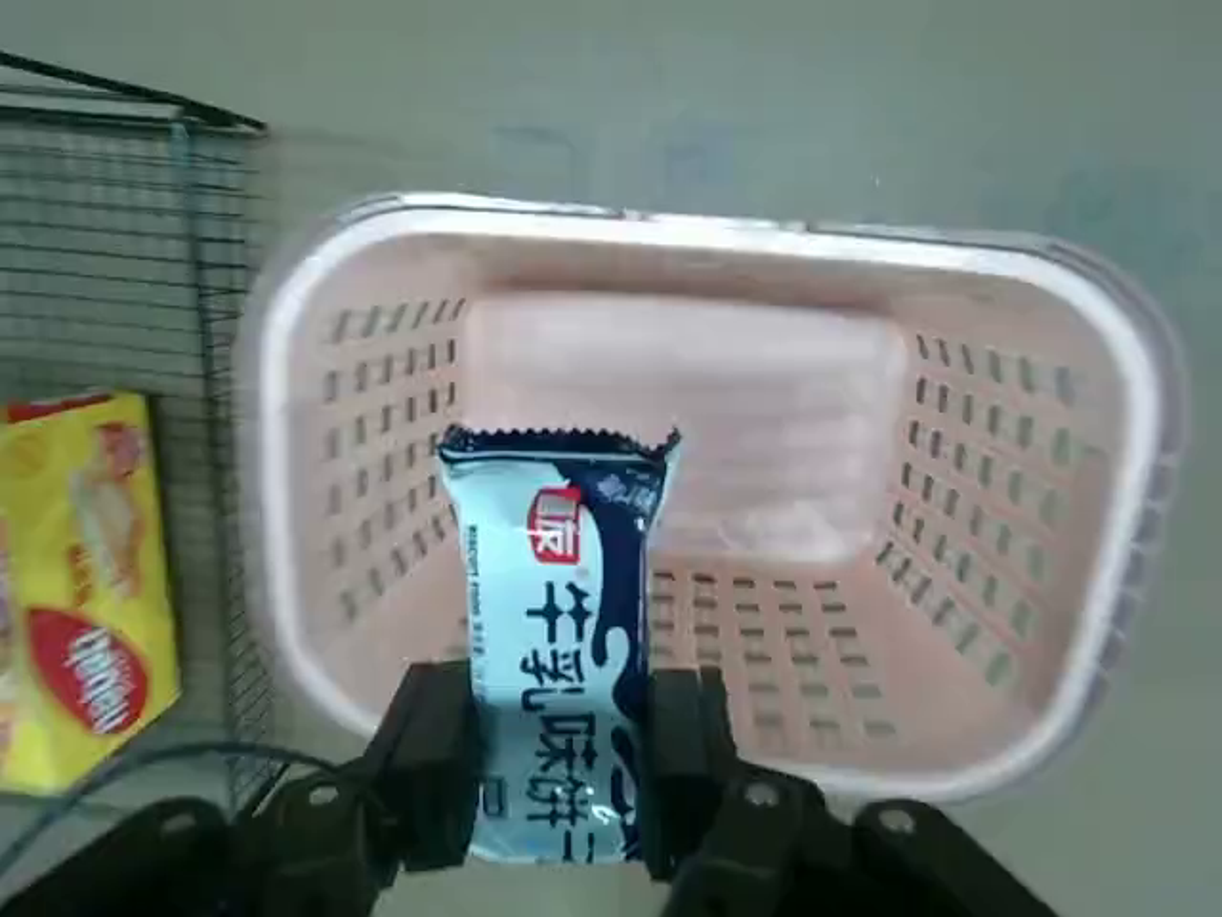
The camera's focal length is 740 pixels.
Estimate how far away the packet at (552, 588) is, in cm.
12.7
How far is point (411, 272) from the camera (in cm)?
28.2
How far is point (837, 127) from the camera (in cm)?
36.5
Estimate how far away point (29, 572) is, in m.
0.36
